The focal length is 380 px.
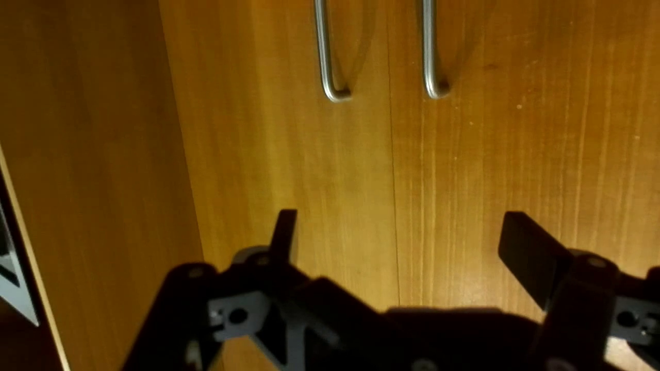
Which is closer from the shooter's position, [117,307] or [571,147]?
[571,147]

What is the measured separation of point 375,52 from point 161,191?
1.065 ft

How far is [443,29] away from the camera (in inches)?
10.74

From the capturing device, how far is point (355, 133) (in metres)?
0.339

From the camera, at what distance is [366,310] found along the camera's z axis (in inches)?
3.44

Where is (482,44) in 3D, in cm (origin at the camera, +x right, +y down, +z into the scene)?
(10.5, -9.7, 26.1)

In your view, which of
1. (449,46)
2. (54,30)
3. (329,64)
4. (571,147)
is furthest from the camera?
(54,30)

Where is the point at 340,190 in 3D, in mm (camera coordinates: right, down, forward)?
(9, 5, 363)

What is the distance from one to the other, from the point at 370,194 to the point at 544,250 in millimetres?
219

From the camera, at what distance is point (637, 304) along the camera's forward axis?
0.111 m

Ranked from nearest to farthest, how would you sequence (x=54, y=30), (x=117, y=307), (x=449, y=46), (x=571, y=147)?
1. (x=571, y=147)
2. (x=449, y=46)
3. (x=54, y=30)
4. (x=117, y=307)

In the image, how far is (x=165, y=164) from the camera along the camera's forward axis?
48.0 cm

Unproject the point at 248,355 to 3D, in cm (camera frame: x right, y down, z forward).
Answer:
(-11.5, 23.8, 53.1)

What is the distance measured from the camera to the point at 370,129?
1.077 ft

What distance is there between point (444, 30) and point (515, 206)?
0.138m

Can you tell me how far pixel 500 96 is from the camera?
263 mm

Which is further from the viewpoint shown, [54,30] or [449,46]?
[54,30]

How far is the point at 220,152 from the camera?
1.489 feet

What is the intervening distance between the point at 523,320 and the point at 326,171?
0.282 meters

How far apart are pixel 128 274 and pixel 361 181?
31.5 centimetres

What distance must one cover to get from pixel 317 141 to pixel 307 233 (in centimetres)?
10.1

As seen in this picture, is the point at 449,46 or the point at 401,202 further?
the point at 401,202

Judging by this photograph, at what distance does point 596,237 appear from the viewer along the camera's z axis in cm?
25.0
